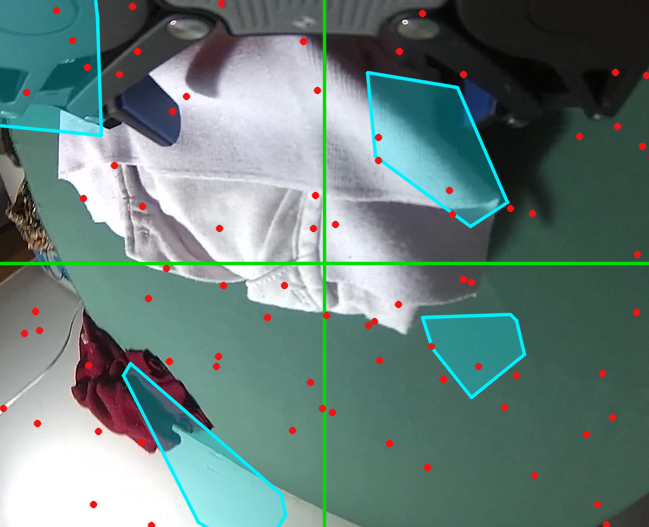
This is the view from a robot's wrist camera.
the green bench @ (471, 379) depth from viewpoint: 22.9 cm
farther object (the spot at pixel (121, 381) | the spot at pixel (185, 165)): the spot at pixel (121, 381)
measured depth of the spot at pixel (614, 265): 14.2 cm
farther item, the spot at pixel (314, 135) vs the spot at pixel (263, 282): the spot at pixel (263, 282)
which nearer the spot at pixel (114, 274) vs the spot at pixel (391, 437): the spot at pixel (391, 437)
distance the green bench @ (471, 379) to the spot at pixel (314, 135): 18.3 cm
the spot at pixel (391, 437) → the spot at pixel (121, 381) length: 44.1 cm
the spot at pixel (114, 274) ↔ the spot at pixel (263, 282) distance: 32.0 cm
